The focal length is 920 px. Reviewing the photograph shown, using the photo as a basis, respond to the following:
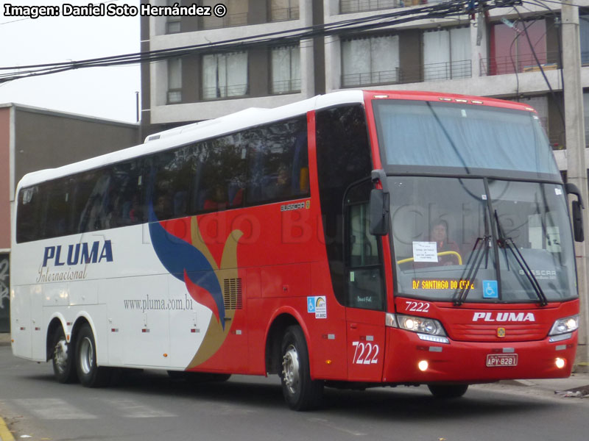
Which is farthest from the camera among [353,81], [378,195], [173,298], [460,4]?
[353,81]

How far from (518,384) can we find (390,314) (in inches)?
219

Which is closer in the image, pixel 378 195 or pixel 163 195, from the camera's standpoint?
pixel 378 195

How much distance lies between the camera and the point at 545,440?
890cm

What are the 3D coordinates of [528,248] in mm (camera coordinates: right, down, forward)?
(2713, 320, 10680)

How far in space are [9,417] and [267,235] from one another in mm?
4064

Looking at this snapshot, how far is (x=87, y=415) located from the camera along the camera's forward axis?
12.0 m

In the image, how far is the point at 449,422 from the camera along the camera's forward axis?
10.3m

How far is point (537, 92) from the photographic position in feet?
112

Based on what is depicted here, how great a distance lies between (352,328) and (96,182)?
26.8 feet

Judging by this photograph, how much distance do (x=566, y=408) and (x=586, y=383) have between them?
320 cm

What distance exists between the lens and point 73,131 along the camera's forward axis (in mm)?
33375

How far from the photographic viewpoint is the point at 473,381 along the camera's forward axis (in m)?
10.4

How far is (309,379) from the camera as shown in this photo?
1140 centimetres

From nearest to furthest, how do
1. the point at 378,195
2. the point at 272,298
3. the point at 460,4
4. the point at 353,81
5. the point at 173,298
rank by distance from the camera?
the point at 378,195
the point at 272,298
the point at 173,298
the point at 460,4
the point at 353,81

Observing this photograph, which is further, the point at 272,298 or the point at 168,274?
the point at 168,274

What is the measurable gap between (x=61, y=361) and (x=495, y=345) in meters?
10.6

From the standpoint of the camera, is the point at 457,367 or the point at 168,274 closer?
the point at 457,367

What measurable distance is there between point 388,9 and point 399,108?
25942mm

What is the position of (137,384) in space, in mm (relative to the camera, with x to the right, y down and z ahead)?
(-3089, 3219, 18078)

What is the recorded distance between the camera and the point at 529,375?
10445mm

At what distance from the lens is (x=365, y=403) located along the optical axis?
1280cm

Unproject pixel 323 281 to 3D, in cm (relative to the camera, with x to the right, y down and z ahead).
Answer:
(35, 75, 1120)
